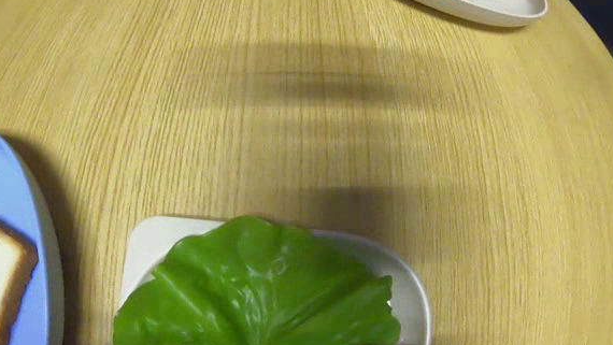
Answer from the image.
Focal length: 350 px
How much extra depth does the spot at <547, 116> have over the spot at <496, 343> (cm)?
Around 6.2 centimeters deeper.
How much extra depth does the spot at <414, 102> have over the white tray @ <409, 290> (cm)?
Around 5.2 centimeters deeper.
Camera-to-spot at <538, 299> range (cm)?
Around 16.3 centimeters.
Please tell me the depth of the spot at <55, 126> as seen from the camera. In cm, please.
That's 18.5 centimeters.
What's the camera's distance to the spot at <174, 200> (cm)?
Roughly 17.2 centimeters from the viewpoint.
